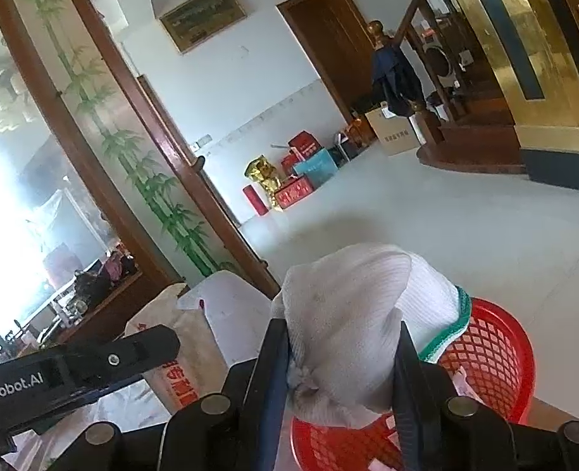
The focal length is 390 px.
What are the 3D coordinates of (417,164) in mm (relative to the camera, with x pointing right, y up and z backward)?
(1078, 604, -3139)

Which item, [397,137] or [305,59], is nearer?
[397,137]

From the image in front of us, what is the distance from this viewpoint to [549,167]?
1650mm

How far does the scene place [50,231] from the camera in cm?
207.2

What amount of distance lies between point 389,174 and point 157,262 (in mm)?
2593

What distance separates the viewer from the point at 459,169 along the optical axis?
8.371ft

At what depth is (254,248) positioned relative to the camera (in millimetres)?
3843

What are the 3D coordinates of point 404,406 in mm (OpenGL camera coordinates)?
(28, -43, -88)

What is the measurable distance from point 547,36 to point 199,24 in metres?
4.148

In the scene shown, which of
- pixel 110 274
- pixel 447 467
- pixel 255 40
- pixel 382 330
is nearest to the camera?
pixel 447 467

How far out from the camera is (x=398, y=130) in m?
3.482

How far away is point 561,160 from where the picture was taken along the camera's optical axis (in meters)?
1.546

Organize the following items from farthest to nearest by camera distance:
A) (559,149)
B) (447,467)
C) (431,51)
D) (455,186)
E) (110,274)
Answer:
(431,51)
(455,186)
(559,149)
(110,274)
(447,467)

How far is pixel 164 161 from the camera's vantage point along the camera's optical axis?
4.016 ft

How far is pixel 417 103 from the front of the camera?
2892 mm

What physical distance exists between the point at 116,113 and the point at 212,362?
118.5 centimetres

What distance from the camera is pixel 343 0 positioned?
15.018 ft

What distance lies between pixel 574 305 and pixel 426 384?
4.533ft

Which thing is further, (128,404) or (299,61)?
(299,61)

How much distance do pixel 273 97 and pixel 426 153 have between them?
235.9 centimetres

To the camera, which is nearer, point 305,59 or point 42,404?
point 42,404

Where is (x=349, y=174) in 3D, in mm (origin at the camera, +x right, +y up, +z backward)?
(631, 650, -4052)

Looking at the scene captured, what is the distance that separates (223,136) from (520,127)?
3601 mm
